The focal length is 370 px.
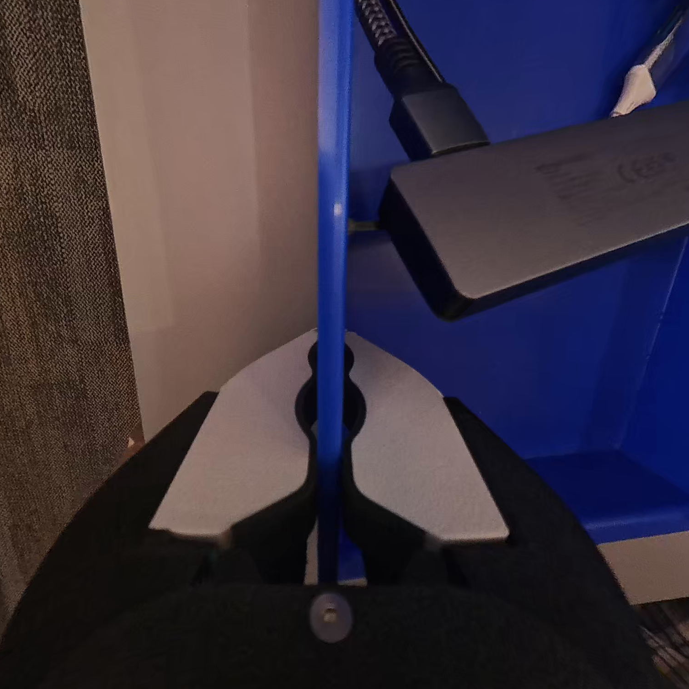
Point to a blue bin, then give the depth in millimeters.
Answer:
(330, 114), 59 millimeters

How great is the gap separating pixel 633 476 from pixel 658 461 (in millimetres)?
15

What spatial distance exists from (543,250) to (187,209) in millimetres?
131

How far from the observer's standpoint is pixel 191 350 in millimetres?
165

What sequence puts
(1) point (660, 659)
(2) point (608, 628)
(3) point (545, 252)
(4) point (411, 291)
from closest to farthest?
(2) point (608, 628)
(3) point (545, 252)
(4) point (411, 291)
(1) point (660, 659)

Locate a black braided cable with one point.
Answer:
[375, 19]

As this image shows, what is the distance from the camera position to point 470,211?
74 mm

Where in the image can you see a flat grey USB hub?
[561,205]

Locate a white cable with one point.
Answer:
(637,91)

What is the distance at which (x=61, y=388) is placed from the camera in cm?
87.6

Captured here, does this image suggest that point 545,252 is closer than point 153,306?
Yes

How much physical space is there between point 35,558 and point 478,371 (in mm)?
1399

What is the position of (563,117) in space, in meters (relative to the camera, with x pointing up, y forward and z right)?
(0.095, 0.163, 0.091)

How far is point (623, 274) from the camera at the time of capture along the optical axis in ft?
0.63

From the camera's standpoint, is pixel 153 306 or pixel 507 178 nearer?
pixel 507 178

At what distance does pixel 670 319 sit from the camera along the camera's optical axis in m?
0.20

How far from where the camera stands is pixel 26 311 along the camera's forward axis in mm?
811

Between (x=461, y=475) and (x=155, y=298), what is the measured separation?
0.14m

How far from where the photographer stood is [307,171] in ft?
0.50

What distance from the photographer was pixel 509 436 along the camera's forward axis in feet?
0.69

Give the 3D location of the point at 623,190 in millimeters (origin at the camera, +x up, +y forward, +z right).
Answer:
(33, 83, 60)
